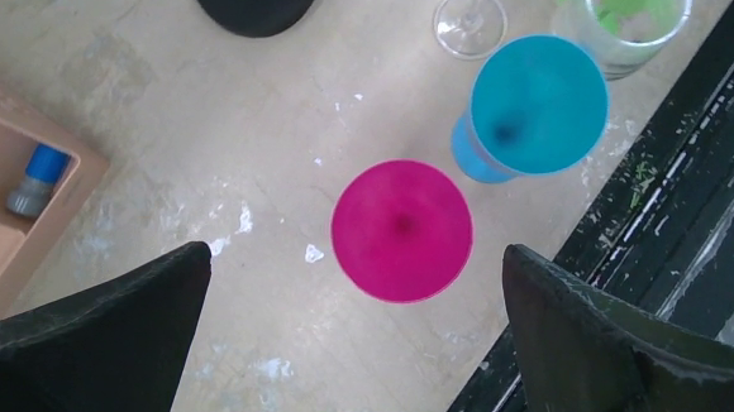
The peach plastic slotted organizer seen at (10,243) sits 18 inches from the gripper's fingertips.
